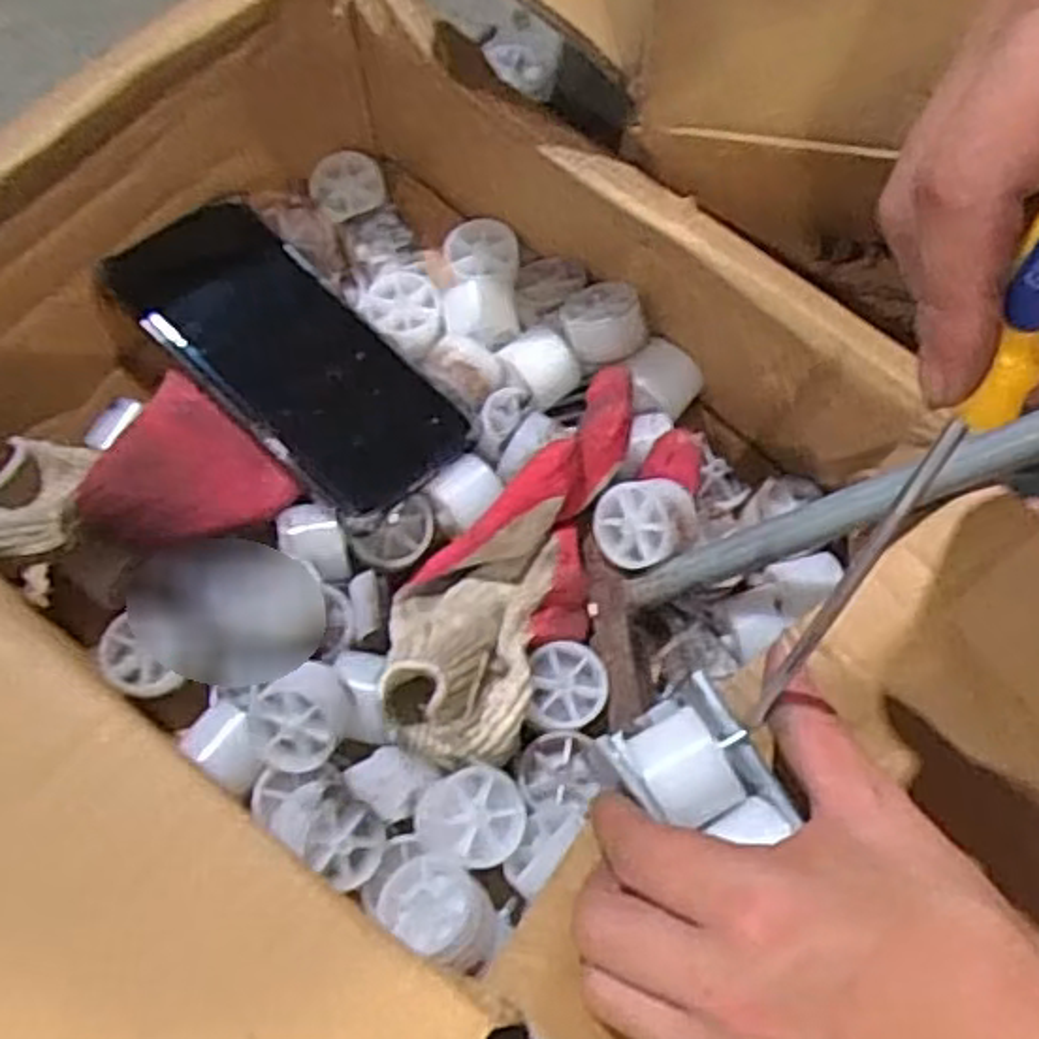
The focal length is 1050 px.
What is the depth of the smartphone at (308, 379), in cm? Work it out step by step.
Edge pixels: (157, 230), (422, 485)
Physical size across the view ≈ 15.9 cm
Size in the image = √((422 − 157)² + (485 − 230)²) = 368 px
Depth = focal length × physical size ÷ size in the image = 1050 × 15.9 ÷ 368 = 45.4 cm
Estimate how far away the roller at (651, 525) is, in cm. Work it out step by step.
Edge pixels: (592, 525), (697, 525)
Physical size across the view ≈ 4.3 cm
Size in the image = 697 − 592 = 105 px
Depth = focal length × physical size ÷ size in the image = 1050 × 4.3 ÷ 105 = 43.0 cm
